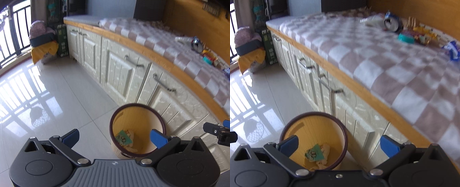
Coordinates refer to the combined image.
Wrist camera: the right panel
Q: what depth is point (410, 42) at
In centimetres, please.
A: around 31.1 centimetres
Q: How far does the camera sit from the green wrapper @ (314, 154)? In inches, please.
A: around 21.1 inches
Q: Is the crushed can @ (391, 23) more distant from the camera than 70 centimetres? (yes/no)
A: no
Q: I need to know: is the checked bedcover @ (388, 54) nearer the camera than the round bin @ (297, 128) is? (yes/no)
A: yes
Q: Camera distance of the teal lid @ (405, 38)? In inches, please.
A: around 12.3 inches
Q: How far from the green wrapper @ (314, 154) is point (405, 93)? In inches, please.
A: around 20.7 inches
